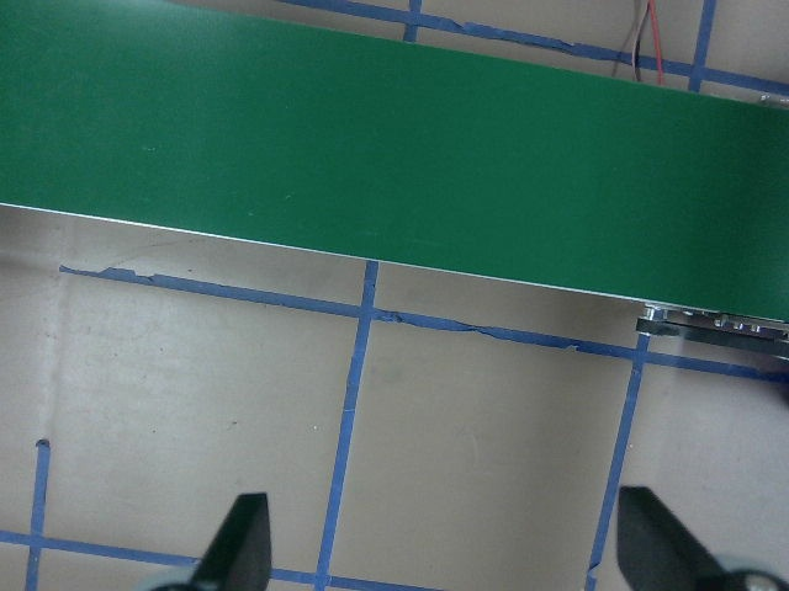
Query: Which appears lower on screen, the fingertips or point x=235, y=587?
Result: Point x=235, y=587
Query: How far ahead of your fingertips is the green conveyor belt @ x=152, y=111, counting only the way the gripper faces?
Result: Approx. 24.6 centimeters
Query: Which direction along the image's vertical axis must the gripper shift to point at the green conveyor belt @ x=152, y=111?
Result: Up
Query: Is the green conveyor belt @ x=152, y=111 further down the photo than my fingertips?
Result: No
